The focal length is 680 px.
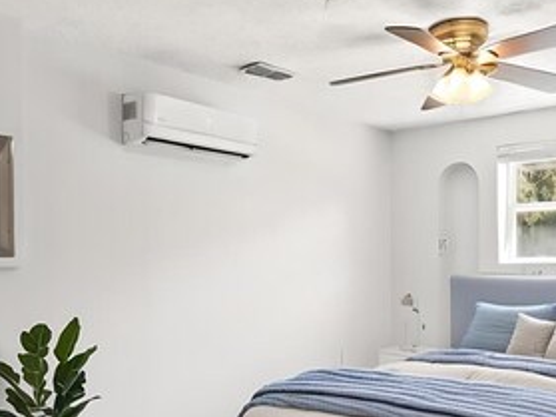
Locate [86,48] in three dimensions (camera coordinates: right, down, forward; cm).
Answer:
(-107, -89, 410)

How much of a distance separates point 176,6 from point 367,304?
3333mm

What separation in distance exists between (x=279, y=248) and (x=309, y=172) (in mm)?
680

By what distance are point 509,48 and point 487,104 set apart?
2075 millimetres

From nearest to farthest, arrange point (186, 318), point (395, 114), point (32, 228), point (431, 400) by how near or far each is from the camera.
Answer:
point (431, 400) < point (32, 228) < point (186, 318) < point (395, 114)

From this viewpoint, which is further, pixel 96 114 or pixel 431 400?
pixel 96 114

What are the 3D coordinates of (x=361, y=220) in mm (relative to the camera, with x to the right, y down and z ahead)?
(738, 111, 5899)

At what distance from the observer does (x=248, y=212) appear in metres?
4.92

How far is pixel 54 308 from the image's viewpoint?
3845mm

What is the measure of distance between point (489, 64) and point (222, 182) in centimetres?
206

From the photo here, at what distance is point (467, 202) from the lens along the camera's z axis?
579cm

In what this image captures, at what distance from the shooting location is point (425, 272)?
19.5 feet

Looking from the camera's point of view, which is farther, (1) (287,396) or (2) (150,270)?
(2) (150,270)

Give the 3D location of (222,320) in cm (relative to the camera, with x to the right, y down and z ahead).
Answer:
(-37, 77, 470)

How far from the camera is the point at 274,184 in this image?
512cm

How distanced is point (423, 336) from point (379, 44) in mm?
3024

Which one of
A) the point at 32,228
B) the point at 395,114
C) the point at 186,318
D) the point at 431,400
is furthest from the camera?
the point at 395,114

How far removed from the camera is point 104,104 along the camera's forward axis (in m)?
4.17

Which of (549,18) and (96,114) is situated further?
(96,114)

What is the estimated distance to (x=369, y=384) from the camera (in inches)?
139

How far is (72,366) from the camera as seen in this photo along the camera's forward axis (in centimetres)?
340

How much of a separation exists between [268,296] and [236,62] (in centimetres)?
171

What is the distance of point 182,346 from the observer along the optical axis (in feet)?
14.6
